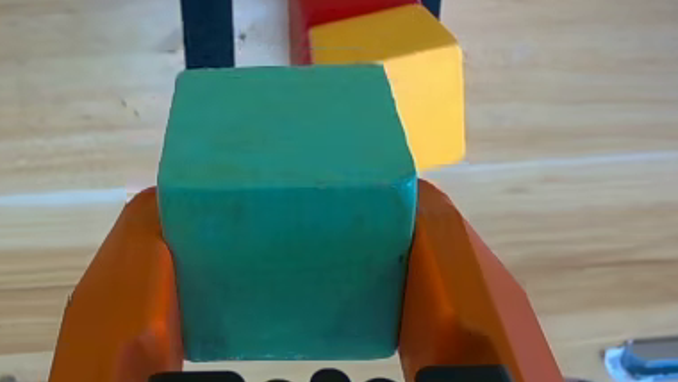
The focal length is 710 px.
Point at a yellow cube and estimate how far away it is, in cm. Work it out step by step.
Pixel: (409, 40)
Edges: (353, 18), (463, 130)
Apparent size = √((463 - 353)² + (130 - 18)²) = 157 px
Actual size ≈ 4.8 cm
Distance = focal length · actual size / apparent size = 710 · 4.8 / 157 = 21.7 cm
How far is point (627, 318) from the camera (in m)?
0.36
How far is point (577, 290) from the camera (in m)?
0.35
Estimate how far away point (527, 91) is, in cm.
29.6
